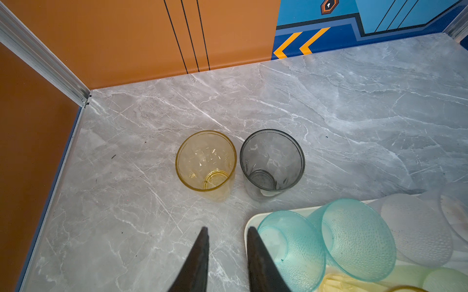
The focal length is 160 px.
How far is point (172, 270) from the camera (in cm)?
28.5
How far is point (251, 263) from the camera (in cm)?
7.5
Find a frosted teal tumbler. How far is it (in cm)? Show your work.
Location: (356, 237)
Endpoints: (327, 253), (388, 227)
Size in the image = sqrt((388 - 327)^2 + (253 - 227)^2) = 66 px
Real size ≈ 7.9 cm
Depth = focal length * real size / size in the image = 160 * 7.9 / 66 = 19.2 cm
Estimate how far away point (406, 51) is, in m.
0.48
